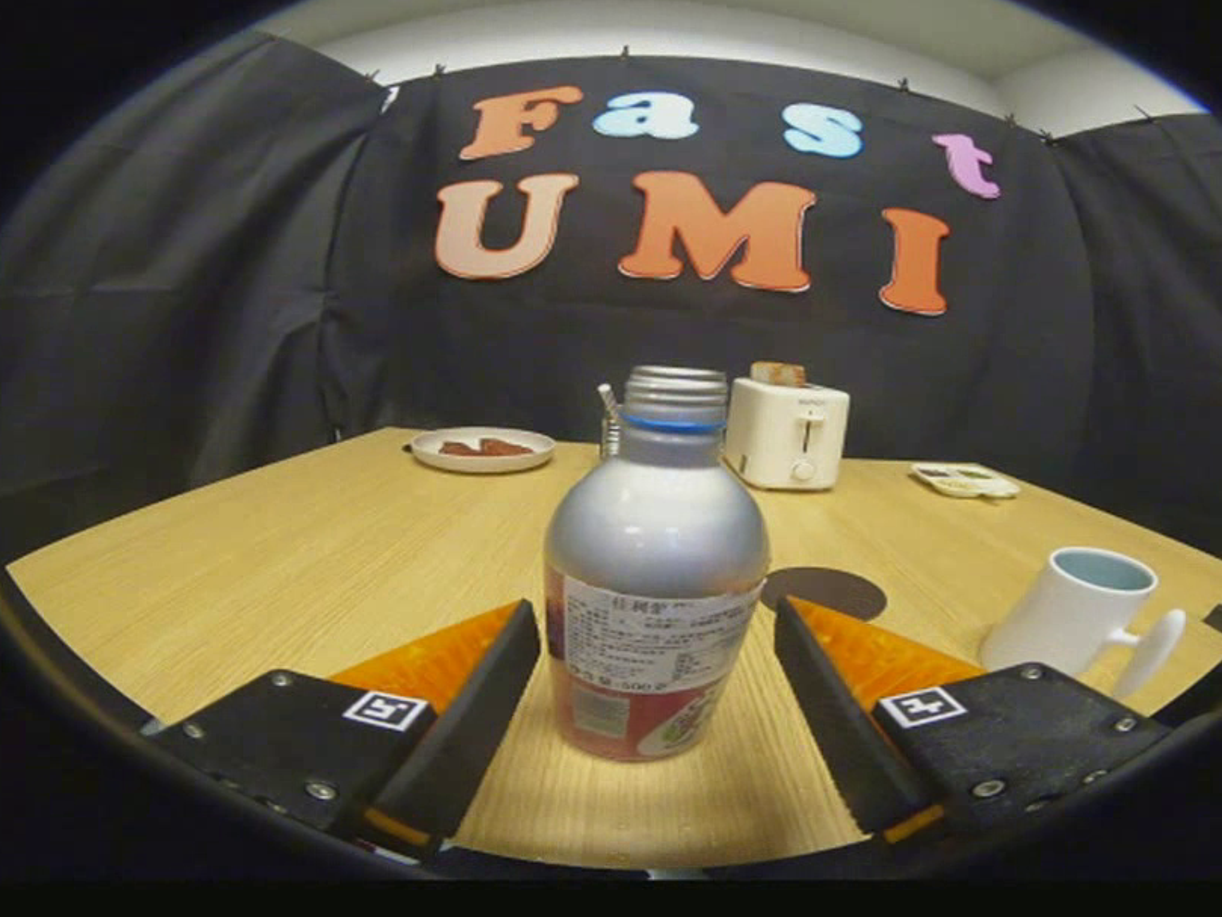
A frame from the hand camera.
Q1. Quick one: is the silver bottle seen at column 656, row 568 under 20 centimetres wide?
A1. Yes

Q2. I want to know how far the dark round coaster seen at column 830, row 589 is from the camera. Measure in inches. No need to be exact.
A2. 13 inches

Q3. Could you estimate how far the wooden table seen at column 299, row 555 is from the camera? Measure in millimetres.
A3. 307 millimetres

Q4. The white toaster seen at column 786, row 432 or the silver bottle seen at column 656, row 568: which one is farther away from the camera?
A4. The white toaster

